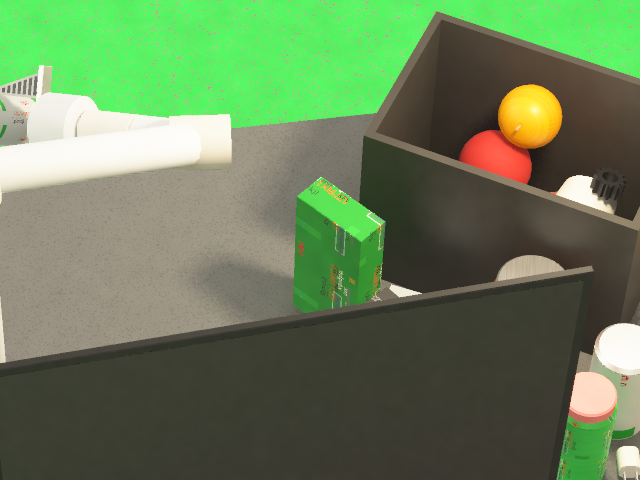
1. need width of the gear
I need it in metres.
0.04
